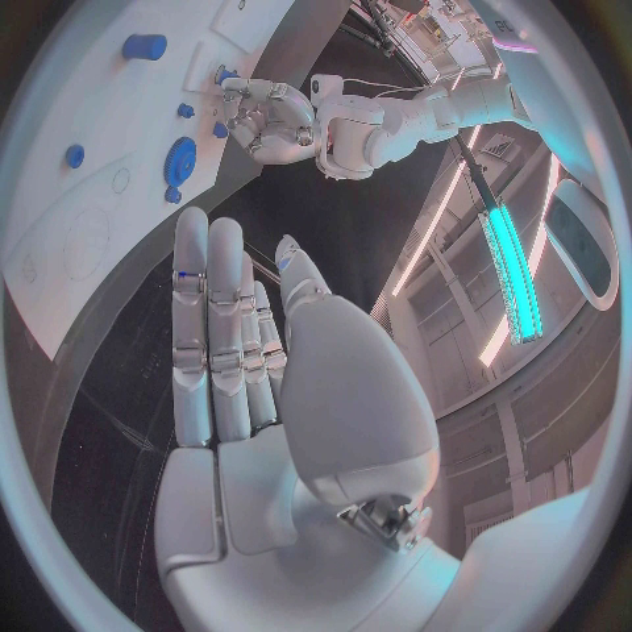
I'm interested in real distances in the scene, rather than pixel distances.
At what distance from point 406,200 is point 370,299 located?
0.725 meters

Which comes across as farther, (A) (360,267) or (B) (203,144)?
(A) (360,267)

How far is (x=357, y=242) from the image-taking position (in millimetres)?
1260

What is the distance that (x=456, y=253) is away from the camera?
2.370m

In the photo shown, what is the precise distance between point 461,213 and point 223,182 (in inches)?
147.47

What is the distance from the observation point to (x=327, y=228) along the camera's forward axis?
119.0 cm

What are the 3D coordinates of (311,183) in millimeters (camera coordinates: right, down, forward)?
(11, -701, 1055)

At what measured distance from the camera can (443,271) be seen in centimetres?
207.3

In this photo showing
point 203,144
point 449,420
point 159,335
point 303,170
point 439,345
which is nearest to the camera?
point 203,144

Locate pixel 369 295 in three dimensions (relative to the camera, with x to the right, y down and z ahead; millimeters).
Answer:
(508, -136, 1460)

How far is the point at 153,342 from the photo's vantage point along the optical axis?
0.578 m

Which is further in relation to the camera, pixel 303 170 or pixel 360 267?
pixel 360 267

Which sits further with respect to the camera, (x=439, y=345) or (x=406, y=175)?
(x=439, y=345)

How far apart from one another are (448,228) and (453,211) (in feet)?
1.004

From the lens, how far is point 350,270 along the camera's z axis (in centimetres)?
134.3

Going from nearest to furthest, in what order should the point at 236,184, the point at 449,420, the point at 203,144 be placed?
the point at 203,144
the point at 236,184
the point at 449,420

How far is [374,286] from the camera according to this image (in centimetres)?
143.0

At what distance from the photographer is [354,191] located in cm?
110.5

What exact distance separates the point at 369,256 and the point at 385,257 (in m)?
0.147

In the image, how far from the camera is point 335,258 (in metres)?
1.291

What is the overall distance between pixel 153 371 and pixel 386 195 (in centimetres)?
161.3

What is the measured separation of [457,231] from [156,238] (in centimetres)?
379.4

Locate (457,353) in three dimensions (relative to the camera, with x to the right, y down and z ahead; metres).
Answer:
(2.235, 0.462, 2.113)
